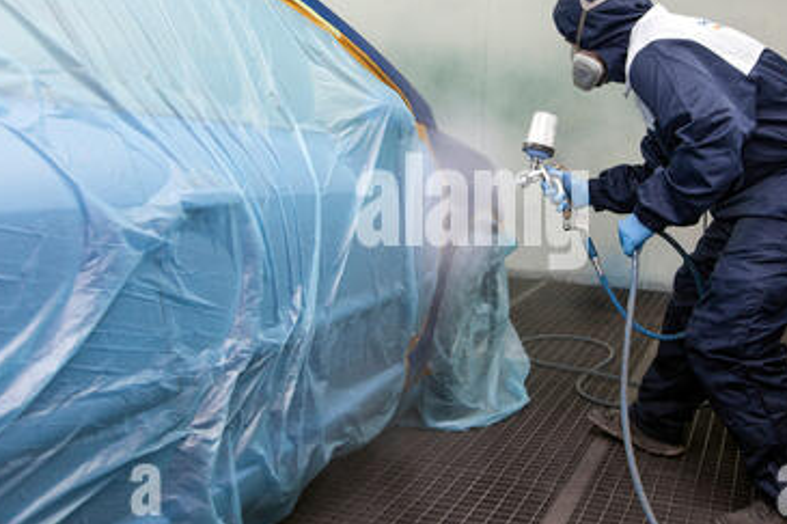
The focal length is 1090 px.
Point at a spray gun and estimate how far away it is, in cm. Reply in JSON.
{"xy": [544, 160], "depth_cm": 282.6}
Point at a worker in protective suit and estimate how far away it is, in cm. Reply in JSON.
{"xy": [749, 240], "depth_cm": 245.4}
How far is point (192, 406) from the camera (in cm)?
204.0
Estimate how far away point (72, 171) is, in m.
1.85
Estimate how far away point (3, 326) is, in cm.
177.7
